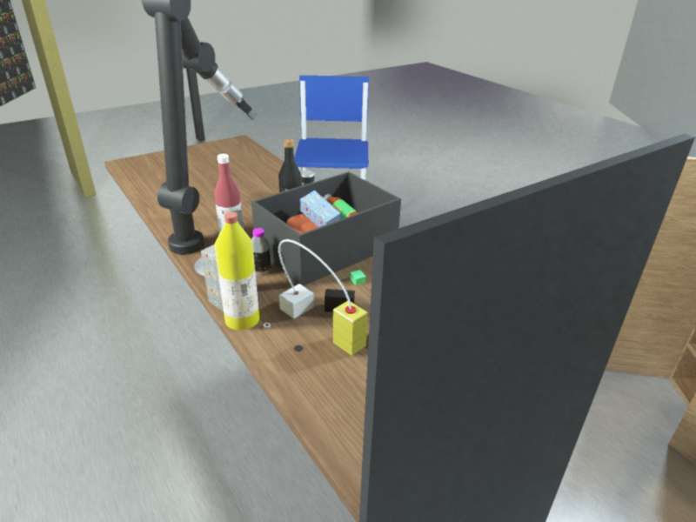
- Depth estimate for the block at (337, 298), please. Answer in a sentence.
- By my estimate, the block at (337, 298) is 1.41 m from the camera.
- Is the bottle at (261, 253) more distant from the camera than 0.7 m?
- yes
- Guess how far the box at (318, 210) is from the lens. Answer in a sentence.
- The camera sees the box at (318, 210) at a depth of 1.60 m.
